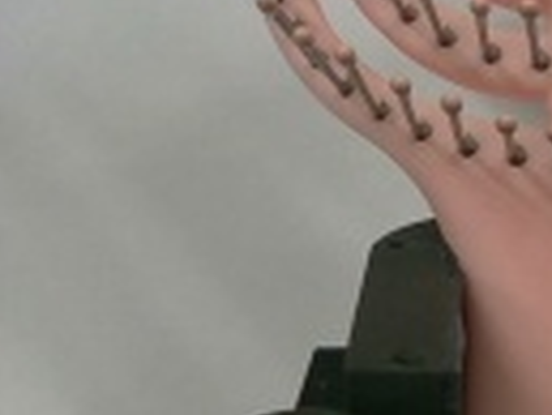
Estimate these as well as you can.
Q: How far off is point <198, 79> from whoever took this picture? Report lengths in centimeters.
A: 30.3 centimeters
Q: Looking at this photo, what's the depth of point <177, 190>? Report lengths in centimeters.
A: 26.3 centimeters
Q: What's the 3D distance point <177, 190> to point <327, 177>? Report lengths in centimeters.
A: 4.0 centimeters
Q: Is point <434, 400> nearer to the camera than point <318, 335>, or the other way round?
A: point <434, 400>
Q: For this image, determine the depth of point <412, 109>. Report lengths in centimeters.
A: 9.4 centimeters
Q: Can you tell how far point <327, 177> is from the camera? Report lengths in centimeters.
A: 26.1 centimeters
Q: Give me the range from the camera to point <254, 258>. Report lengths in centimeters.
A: 24.0 centimeters
